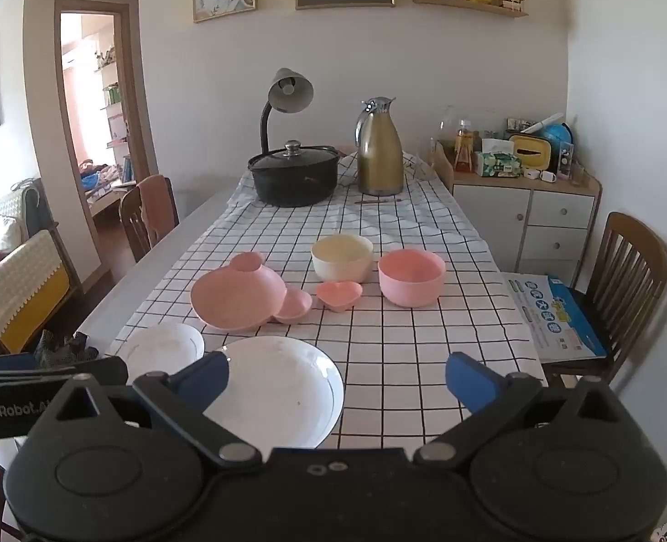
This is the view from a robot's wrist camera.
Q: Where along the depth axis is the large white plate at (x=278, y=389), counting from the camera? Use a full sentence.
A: The distance from the camera to the large white plate at (x=278, y=389) is 16.1 inches.
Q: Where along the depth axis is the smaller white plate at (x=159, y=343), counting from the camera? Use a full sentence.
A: The distance from the camera to the smaller white plate at (x=159, y=343) is 19.3 inches.
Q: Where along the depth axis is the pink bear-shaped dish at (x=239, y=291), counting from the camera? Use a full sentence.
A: The distance from the camera to the pink bear-shaped dish at (x=239, y=291) is 23.6 inches.
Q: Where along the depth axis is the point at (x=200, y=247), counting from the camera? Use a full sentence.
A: The distance from the camera to the point at (x=200, y=247) is 30.4 inches.
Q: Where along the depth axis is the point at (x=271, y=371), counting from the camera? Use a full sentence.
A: The distance from the camera to the point at (x=271, y=371) is 17.2 inches.
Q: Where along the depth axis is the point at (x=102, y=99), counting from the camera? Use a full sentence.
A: The distance from the camera to the point at (x=102, y=99) is 100.6 inches.
